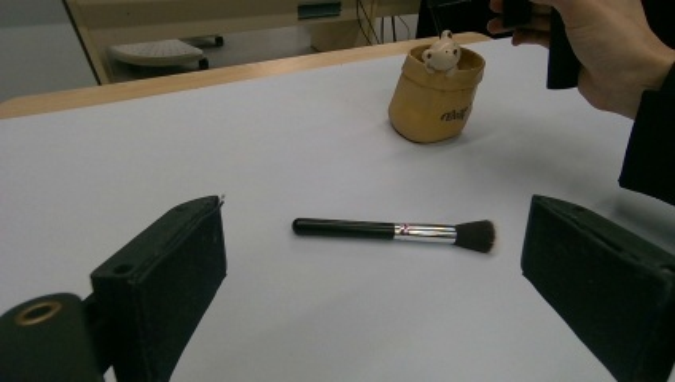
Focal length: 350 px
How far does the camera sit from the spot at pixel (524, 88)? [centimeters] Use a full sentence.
Relative to the camera, the spot at pixel (524, 88) sits at a depth of 48 cm.
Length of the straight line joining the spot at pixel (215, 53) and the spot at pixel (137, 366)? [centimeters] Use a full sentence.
A straight line from the spot at pixel (215, 53) to the spot at pixel (137, 366) would be 223 cm long.
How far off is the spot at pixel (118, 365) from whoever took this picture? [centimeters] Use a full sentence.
The spot at pixel (118, 365) lies at roughly 6 cm from the camera.
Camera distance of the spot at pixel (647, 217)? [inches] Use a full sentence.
From the viewpoint of this photo, the spot at pixel (647, 217) is 12 in away.
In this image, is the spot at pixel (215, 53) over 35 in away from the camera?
yep
